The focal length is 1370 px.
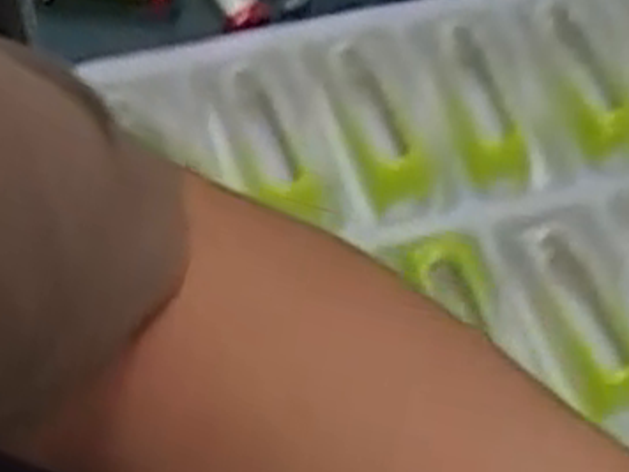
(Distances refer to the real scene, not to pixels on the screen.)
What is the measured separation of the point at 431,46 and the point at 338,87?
0.046 metres

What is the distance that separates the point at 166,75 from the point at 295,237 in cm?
28.3

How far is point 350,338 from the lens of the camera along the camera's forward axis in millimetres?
304

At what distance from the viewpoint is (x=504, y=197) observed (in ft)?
1.873

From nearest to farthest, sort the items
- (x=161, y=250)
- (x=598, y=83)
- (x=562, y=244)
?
(x=161, y=250), (x=562, y=244), (x=598, y=83)

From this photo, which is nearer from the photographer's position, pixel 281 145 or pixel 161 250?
pixel 161 250

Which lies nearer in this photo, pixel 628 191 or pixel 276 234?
pixel 276 234

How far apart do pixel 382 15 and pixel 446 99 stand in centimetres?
5.4

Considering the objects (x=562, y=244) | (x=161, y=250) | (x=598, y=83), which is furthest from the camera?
(x=598, y=83)

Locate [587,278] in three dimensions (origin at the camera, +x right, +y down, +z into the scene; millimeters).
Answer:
(112, 17, 569)

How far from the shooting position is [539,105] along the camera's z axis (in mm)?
622

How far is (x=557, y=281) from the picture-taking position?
1.865ft

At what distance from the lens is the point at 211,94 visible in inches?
24.01

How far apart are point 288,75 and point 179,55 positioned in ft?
0.164

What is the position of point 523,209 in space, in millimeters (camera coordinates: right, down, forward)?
(87, -11, 577)

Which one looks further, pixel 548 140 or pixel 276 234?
pixel 548 140

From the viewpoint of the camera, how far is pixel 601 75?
0.628 meters

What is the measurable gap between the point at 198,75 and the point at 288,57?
0.043m

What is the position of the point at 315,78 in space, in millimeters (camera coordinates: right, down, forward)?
(0, -70, 615)

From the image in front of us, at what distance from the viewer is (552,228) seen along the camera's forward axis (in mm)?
562

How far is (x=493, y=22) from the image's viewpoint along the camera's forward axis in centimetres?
64.1

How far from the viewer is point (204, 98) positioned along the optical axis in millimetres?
613
